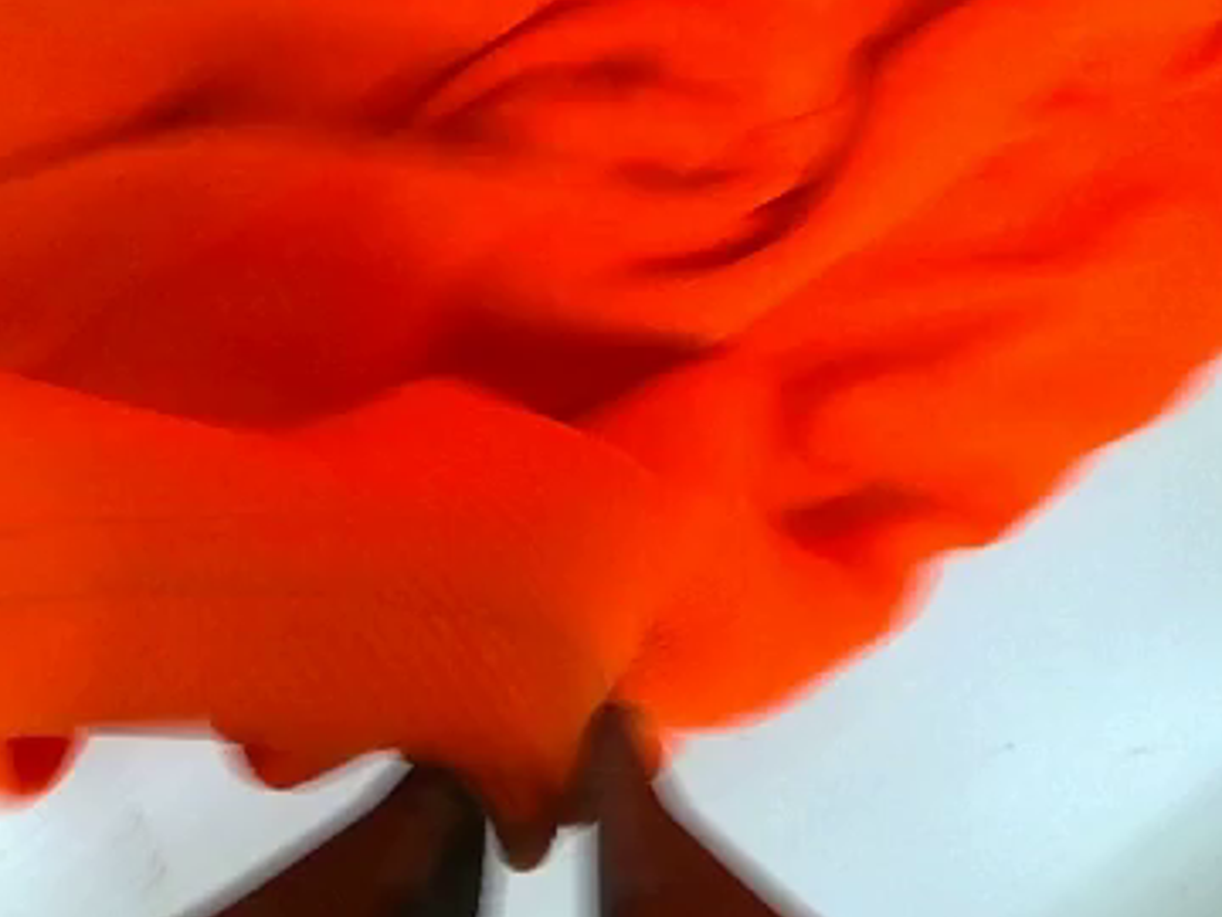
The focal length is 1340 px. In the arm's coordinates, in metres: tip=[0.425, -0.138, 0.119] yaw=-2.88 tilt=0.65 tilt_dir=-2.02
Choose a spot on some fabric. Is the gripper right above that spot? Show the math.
Fabric: pixel (429, 246)
Where the gripper would land: (536, 711)
Offset right in the picture ≈ 0.020 m (as if seen from straight overhead; perspective puts the point's pixel left of the landing spot)
Offset up in the picture ≈ 0.036 m
Picture right, in the arm's axes = (cos(yaw), sin(yaw)) = (cos(-2.88), sin(-2.88)) = (-0.966, -0.259)
Picture up, in the arm's axes = (-sin(yaw), cos(yaw)) = (0.259, -0.966)
Move = offset right * picture right + offset up * picture up = 0.020 * (-0.966, -0.259) + 0.036 * (0.259, -0.966) = (-0.010, -0.040) m
Target = tip + move = (0.425, -0.138) + (-0.010, -0.040) = (0.415, -0.178) m
Length of the move = sqrt((-0.010)^2 + (-0.040)^2) = 0.041 m
Lined up (within 0.02 m)? 0.041 >= 0.02, so no
